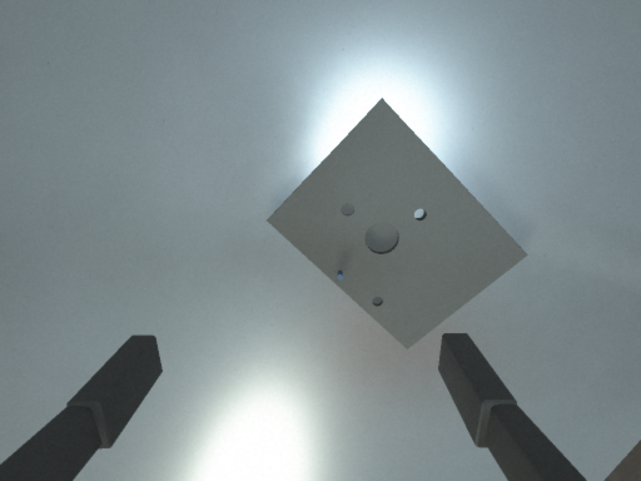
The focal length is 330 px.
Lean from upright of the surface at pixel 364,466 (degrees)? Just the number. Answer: 90
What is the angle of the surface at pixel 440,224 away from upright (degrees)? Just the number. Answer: 90
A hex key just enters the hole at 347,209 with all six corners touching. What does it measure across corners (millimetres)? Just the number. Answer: 11
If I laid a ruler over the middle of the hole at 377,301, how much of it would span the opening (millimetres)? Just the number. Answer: 10
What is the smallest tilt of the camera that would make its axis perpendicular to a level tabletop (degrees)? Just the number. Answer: 17
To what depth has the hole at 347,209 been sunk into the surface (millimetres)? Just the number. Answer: 3
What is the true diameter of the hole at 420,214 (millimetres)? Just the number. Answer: 10
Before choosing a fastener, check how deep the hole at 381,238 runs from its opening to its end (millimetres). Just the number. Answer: 6
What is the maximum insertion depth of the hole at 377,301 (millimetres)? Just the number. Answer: 5
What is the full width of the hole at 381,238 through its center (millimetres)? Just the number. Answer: 29
